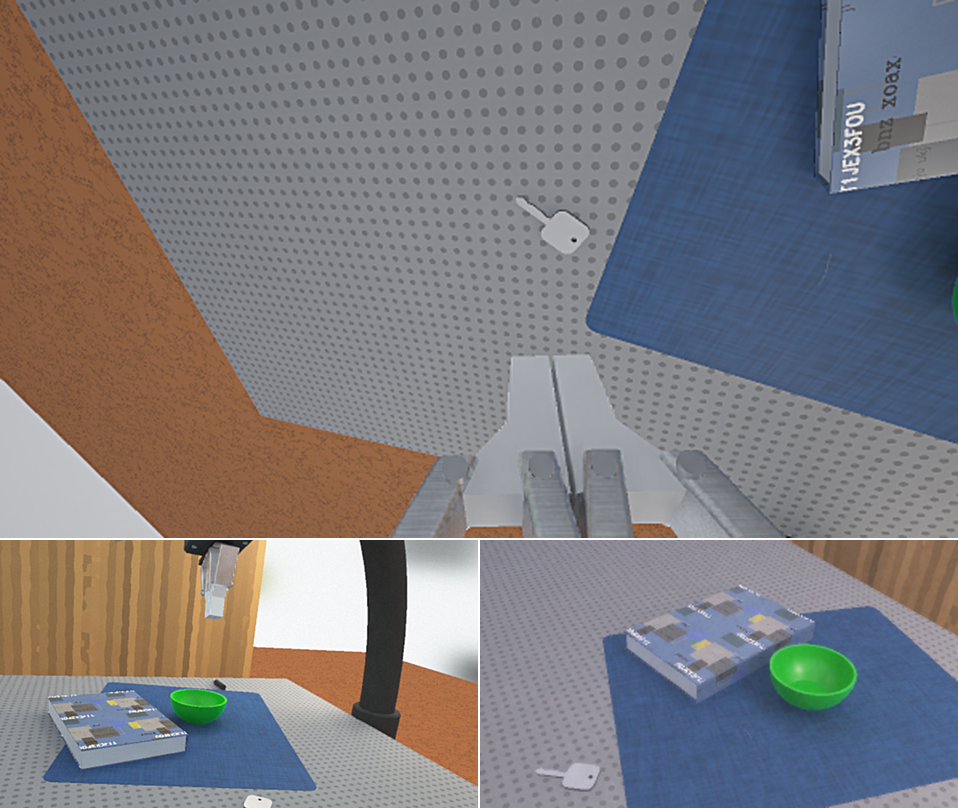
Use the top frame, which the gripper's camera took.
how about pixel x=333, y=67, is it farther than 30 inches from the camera nope
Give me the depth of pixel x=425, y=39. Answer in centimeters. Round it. It's roughly 25 centimeters from the lens.
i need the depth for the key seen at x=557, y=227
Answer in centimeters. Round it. 29 centimeters.
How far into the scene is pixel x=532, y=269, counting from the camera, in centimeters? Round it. The camera is 32 centimeters from pixel x=532, y=269.
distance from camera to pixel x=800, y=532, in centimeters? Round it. Roughly 39 centimeters from the viewpoint.
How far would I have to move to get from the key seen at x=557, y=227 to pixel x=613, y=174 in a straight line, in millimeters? Somewhere around 51 millimeters.
